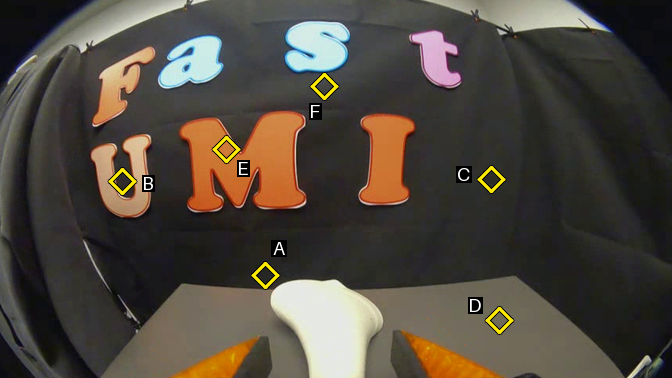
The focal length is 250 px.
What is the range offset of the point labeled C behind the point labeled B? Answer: 0.263 metres
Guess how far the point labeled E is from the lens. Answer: 0.689 metres
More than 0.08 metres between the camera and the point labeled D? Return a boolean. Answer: True
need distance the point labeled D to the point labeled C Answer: 0.852 metres
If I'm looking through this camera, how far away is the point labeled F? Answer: 0.741 metres
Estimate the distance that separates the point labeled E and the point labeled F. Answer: 0.370 metres
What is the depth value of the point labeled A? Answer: 0.755 metres
